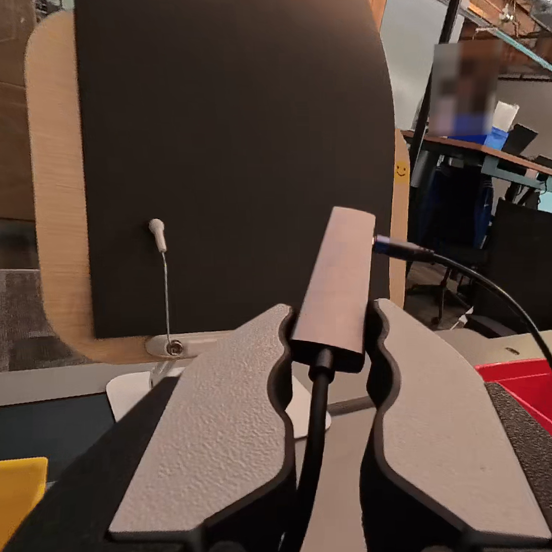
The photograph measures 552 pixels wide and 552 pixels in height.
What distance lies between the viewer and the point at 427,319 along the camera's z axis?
2911mm

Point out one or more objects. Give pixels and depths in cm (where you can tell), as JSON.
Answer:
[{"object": "dark divider panel", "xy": [219, 87], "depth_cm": 36.0}, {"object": "thin black usb-c cable", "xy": [542, 342]}, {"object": "slim grey usb-c hub", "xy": [336, 281], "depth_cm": 13.7}]

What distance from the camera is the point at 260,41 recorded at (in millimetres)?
389

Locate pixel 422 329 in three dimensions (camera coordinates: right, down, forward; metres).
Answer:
(0.042, 0.016, 0.106)

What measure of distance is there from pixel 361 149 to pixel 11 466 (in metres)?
0.38

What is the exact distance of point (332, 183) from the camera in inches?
16.01

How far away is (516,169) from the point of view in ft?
8.56

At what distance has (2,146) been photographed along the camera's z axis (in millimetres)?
2629

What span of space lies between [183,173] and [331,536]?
321 millimetres

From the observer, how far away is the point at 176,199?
33.3 centimetres

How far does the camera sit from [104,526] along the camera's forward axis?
6.2 centimetres

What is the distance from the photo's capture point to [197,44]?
35.7cm

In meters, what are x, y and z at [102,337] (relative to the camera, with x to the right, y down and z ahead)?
(-0.116, 0.048, 0.303)
